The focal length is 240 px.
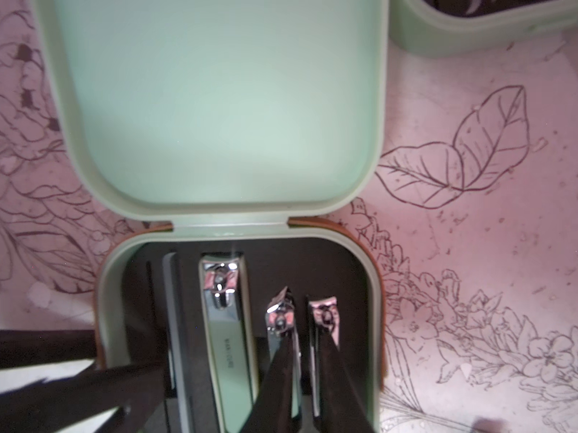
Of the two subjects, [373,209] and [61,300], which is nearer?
[373,209]

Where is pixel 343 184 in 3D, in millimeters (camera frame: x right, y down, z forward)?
(20, -11, 86)

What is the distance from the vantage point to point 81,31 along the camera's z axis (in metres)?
0.082

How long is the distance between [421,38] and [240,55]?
6.3 cm

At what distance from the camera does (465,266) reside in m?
0.101

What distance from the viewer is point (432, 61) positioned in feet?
0.301

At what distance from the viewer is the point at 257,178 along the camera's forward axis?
89 millimetres

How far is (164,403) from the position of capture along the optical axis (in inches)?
4.31

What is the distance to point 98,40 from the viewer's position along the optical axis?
0.083m

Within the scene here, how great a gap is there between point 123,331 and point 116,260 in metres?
0.029

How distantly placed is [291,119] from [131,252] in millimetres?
76

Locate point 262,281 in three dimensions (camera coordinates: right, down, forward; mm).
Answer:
(-10, 24, 98)

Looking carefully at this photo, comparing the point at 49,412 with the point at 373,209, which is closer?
the point at 49,412

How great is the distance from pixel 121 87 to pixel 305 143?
2.57 inches

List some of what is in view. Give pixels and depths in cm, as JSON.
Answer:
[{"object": "big mint-handled clipper", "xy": [226, 337], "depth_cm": 9.9}, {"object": "slim grey nail file", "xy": [172, 300], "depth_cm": 10.0}, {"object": "straight-jawed small steel clipper", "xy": [324, 311], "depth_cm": 9.7}, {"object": "mint-green rounded-square hinged case", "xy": [219, 113], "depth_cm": 8.5}, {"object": "slant-jawed small steel clipper", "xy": [281, 311], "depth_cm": 9.8}]

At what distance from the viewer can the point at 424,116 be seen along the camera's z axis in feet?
0.310

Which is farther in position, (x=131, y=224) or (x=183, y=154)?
(x=131, y=224)

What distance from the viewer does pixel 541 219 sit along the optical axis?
0.095 meters
